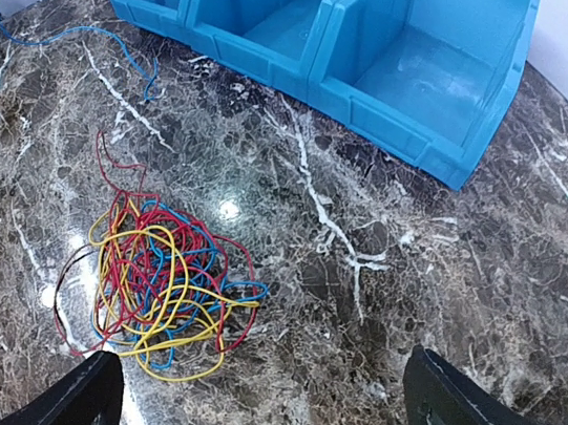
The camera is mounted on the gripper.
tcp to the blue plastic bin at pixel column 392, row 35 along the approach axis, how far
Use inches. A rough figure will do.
14 inches forward.
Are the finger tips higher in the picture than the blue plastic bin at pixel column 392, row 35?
Nope.
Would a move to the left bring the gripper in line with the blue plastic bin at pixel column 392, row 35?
Nope
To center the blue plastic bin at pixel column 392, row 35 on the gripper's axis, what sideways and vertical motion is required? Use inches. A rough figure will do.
6 inches right and 4 inches up.
